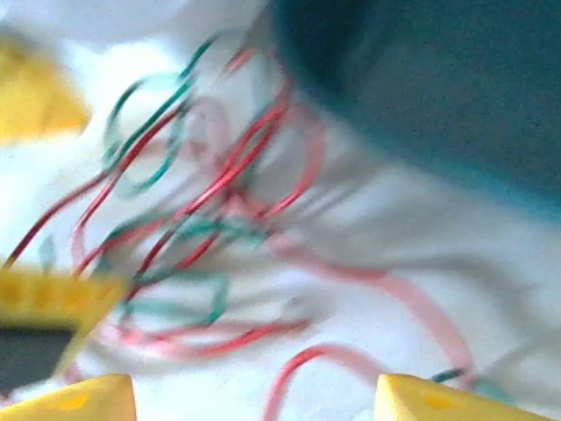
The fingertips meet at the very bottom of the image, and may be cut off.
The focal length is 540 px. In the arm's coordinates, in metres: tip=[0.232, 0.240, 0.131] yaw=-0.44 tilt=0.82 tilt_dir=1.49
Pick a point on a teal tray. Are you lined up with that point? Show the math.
Teal tray: pixel (497, 30)
Where the gripper would land if lowered straight down: (367, 383)
Offset right in the picture ≈ 0.063 m
Offset up in the picture ≈ 0.138 m
Picture right, in the arm's axes = (cos(yaw), sin(yaw)) = (cos(-0.44), sin(-0.44)) = (0.905, -0.426)
Picture up, in the arm's axes = (-sin(yaw), cos(yaw)) = (0.426, 0.905)
Move = offset right · picture right + offset up · picture up = 0.063 · (0.905, -0.426) + 0.138 · (0.426, 0.905) = (0.116, 0.098) m
New position = tip + move = (0.232, 0.240) + (0.116, 0.098) = (0.348, 0.338) m
Distance to move = √(0.116² + 0.098²) = 0.152 m
Lined up (within 0.02 m)? 0.152 ≥ 0.02, so no
